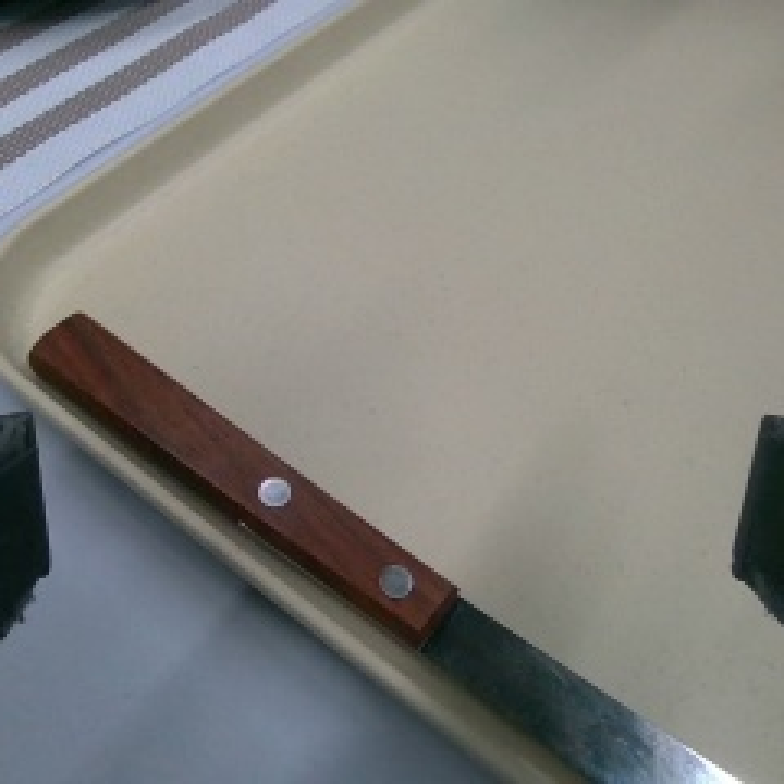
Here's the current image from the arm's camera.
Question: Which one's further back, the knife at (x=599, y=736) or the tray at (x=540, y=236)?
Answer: the tray

